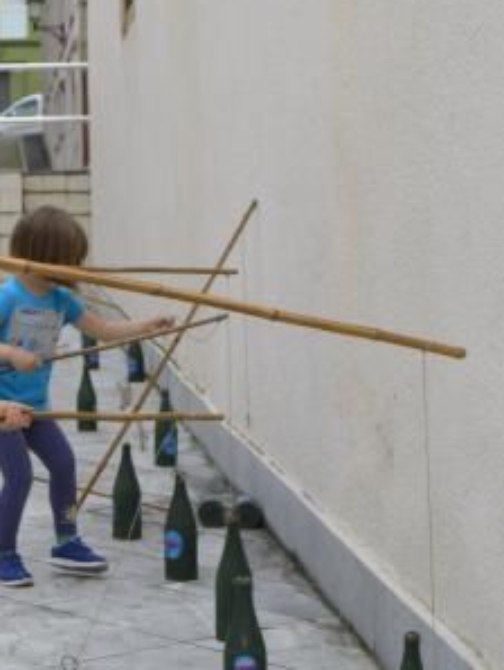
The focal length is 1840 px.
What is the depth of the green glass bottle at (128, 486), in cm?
702.0
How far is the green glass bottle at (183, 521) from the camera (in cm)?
609.0
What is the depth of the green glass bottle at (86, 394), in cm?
1045.3
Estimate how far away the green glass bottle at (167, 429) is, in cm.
870.3
